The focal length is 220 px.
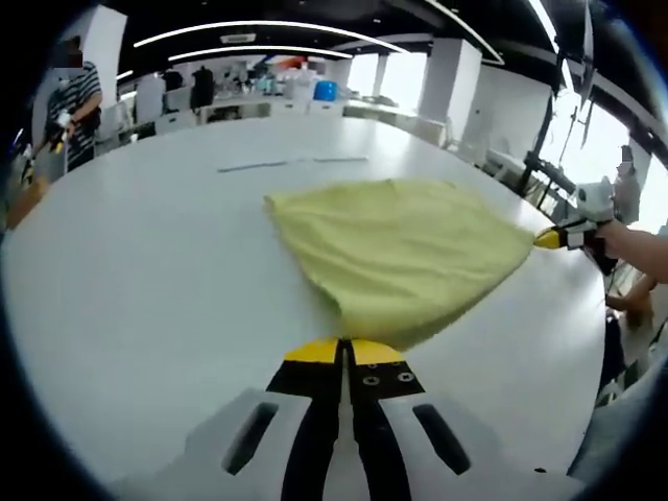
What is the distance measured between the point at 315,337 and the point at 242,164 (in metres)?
0.326

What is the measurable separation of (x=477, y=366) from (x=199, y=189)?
14.64 inches

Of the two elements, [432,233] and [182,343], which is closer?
[182,343]

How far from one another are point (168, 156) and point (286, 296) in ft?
1.665

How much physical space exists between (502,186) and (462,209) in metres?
0.408

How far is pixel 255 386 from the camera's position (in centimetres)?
10.0

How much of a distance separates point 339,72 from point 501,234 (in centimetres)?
622.7

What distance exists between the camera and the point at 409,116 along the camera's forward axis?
2.519 meters

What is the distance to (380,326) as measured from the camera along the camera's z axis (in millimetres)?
128

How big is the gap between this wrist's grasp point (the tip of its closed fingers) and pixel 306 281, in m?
0.056

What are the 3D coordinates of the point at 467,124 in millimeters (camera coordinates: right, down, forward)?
(2517, -2454, 3484)

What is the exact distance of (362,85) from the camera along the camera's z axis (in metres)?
4.671

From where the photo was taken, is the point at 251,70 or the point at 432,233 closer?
the point at 432,233

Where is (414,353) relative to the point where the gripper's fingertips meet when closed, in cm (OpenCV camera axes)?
(5.0, 2.0, 0.4)

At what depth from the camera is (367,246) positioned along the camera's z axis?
0.619 ft

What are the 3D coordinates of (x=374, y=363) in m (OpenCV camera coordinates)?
(0.013, 0.051, 0.085)

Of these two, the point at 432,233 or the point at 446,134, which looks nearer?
the point at 432,233

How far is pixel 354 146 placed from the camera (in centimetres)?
49.9

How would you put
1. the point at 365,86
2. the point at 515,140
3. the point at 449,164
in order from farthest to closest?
the point at 365,86
the point at 515,140
the point at 449,164

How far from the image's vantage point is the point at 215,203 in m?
0.238

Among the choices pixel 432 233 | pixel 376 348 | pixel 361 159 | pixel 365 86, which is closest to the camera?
pixel 376 348

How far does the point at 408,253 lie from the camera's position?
0.190m

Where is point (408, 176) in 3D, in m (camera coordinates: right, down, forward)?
(0.122, -0.128, 0.386)

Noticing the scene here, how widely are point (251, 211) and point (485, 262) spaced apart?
0.268 m

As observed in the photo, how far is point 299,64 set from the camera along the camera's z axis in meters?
4.206

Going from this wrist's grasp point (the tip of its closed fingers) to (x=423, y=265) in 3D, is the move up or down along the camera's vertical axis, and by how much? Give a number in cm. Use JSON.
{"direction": "up", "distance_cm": 3.4}

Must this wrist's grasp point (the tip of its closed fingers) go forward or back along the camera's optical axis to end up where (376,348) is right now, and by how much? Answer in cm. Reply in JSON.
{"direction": "back", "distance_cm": 2.4}
